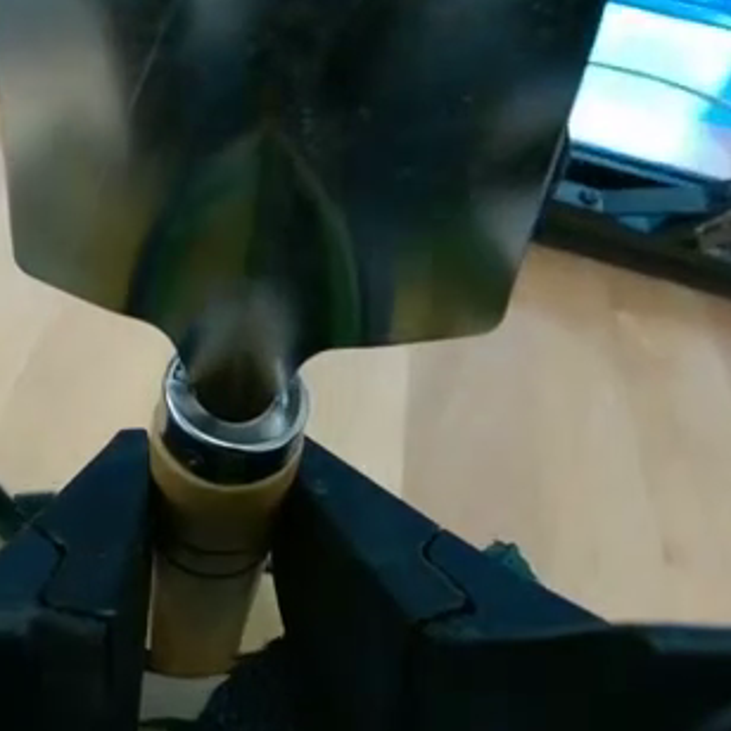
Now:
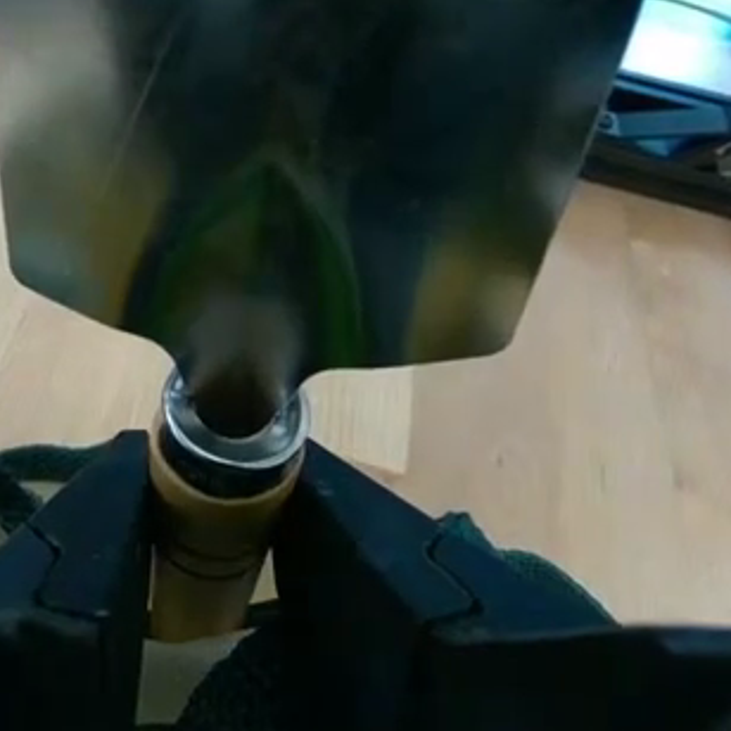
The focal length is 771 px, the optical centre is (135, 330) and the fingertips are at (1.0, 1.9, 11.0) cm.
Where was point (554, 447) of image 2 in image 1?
[544, 516]
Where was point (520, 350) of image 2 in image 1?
[510, 416]
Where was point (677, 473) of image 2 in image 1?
[666, 548]
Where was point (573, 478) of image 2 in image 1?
[563, 548]
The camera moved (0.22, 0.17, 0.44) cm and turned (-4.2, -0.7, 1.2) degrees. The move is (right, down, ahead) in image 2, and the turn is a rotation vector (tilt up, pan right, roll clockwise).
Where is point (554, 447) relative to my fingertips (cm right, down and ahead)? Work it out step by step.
Match in image 1: (544, 516)
Lens distortion: small
With the camera's turn undone = (544, 516) rotated by (4.2, 0.7, -1.2) degrees = (553, 450)
Shift in y = 450 - 447 = 3 px, too small to triangulate
Depth ≈ 26.9 cm
Right of the camera ≈ 14.8 cm
Down from the camera ≈ 4.1 cm
From the fingertips = (right, down, depth) - fingertips = (14.8, 4.1, 26.9) - (1.0, 1.9, 11.0) = (13.8, 2.2, 15.9) cm
Would closing now pinch that exact spot? no
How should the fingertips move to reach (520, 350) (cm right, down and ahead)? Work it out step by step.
Match in image 1: (510, 416)
Lens distortion: small
With the camera's turn undone = (510, 416) rotated by (4.2, 0.7, -1.2) degrees = (521, 352)
Shift in y = 352 - 350 = 2 px, too small to triangulate
Depth ≈ 29.5 cm
Right of the camera ≈ 14.9 cm
Down from the camera ≈ 0.7 cm
From the fingertips = (right, down, depth) - fingertips = (14.9, 0.7, 29.5) - (1.0, 1.9, 11.0) = (13.9, -1.2, 18.5) cm
Would closing now pinch that exact spot? no
